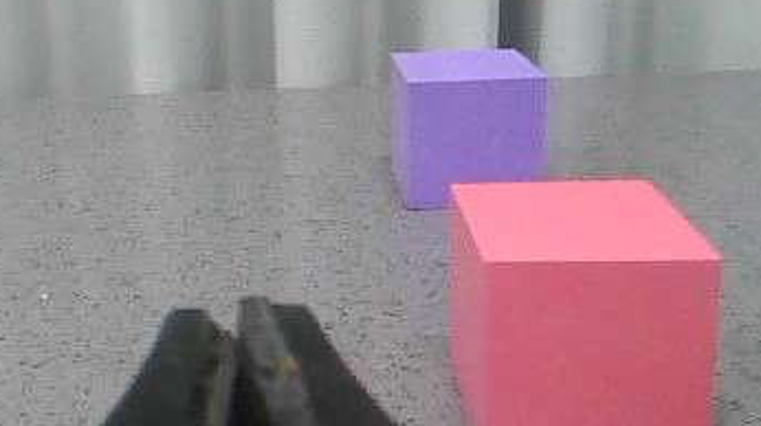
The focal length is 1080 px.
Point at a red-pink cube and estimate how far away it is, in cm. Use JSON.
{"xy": [586, 282], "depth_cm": 27.8}
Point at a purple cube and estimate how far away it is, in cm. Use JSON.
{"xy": [467, 106], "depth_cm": 47.2}
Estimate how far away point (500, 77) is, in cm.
47.1
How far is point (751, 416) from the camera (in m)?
0.314
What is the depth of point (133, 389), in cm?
9.9
